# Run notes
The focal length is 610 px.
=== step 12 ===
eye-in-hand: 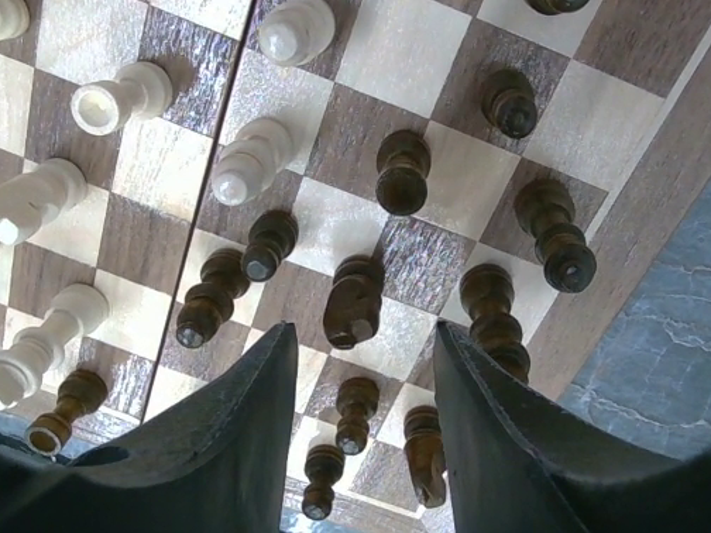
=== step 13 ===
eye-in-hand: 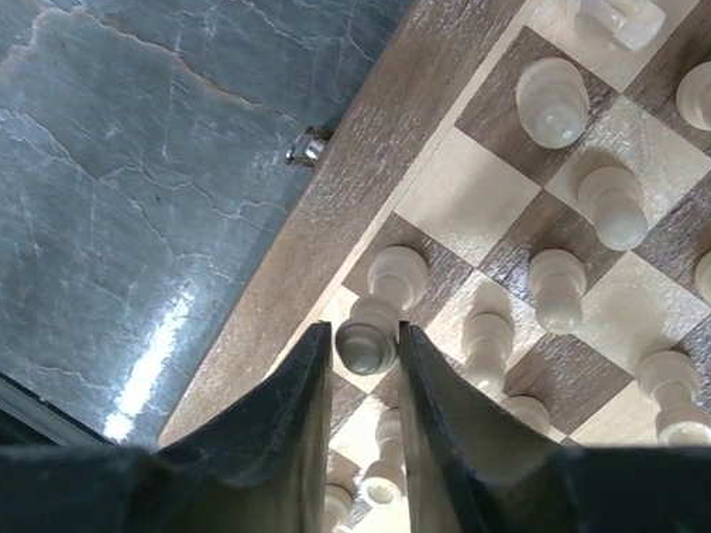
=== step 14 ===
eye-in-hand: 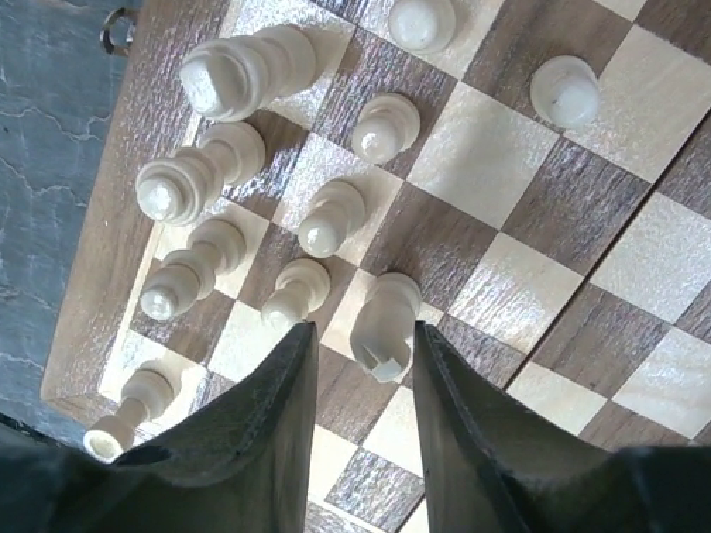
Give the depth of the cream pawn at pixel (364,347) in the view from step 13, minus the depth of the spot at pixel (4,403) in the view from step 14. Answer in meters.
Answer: -0.134
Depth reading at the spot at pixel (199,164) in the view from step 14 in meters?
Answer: 0.139
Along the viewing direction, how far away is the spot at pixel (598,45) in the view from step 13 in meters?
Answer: 0.146
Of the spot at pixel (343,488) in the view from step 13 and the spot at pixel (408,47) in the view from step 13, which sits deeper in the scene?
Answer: spot at pixel (343,488) in the view from step 13
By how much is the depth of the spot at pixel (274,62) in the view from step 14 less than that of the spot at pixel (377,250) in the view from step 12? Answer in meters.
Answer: 0.069
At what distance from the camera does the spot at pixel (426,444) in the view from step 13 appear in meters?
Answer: 0.093
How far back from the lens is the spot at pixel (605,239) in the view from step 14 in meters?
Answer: 0.165
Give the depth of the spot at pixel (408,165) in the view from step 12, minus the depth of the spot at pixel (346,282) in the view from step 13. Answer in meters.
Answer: -0.034
